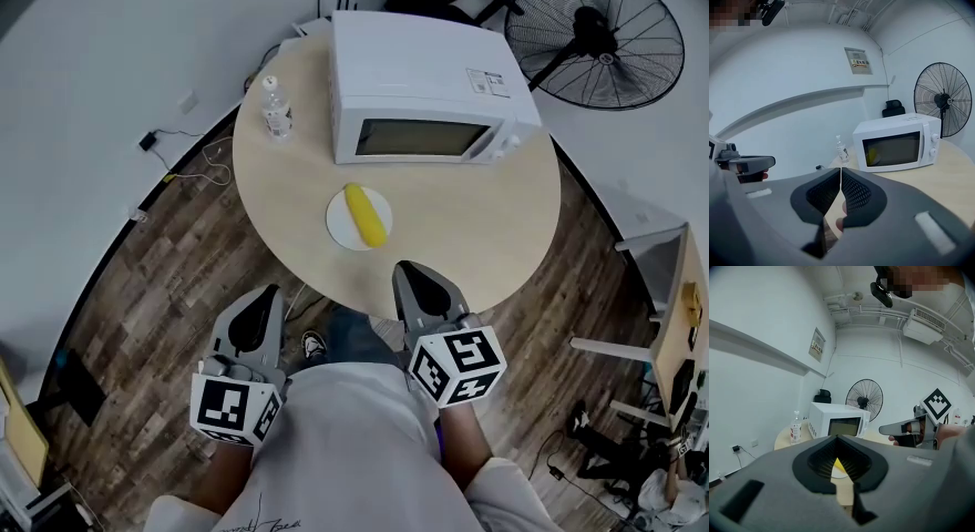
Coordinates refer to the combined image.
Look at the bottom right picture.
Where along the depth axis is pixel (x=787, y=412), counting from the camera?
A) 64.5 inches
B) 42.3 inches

B

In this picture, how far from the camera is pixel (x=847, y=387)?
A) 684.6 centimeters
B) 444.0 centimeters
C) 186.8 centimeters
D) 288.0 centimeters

C

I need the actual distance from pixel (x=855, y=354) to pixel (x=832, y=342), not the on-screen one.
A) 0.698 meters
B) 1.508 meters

A

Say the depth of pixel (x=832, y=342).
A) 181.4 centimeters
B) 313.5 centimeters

A

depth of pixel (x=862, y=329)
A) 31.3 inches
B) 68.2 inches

B

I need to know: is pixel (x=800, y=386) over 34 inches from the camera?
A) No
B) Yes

B

